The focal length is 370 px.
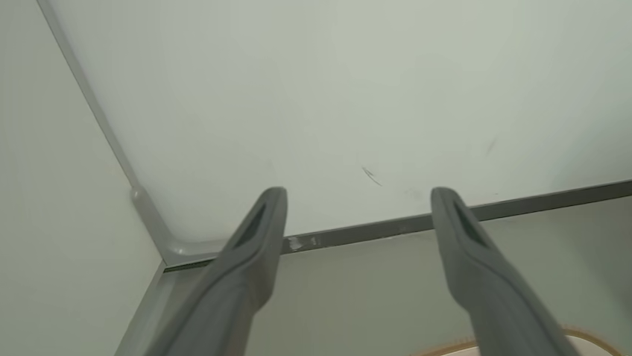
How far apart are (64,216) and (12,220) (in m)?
0.092

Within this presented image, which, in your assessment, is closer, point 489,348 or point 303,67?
point 489,348

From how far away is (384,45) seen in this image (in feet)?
2.234

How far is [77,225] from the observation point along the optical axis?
0.658 metres

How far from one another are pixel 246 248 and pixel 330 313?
2.326 ft

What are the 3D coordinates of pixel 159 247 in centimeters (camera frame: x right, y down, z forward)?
(-35.0, 15.6, 86.5)

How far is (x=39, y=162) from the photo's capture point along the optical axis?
0.614 meters

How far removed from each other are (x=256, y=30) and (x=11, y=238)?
1.624 ft

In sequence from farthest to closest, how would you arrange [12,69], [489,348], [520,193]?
[520,193]
[12,69]
[489,348]

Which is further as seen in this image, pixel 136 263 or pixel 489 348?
pixel 136 263

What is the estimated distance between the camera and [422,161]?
80.0 cm

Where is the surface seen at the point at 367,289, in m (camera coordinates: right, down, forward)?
(0.112, 0.241, 0.774)

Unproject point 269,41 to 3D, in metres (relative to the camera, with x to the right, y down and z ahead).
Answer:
(-0.087, -0.259, 0.695)

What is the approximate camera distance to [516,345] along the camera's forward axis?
2.23 inches

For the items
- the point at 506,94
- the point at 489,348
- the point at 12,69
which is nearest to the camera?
the point at 489,348

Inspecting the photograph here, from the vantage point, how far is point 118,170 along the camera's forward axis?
0.804 meters

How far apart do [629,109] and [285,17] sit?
0.766 metres

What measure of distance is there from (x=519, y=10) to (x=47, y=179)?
867mm

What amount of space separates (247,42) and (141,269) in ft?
1.674

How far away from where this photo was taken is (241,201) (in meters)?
0.873

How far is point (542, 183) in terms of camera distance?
2.665ft

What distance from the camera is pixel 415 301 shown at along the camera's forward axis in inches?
28.28

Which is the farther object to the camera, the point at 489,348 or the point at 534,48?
the point at 534,48
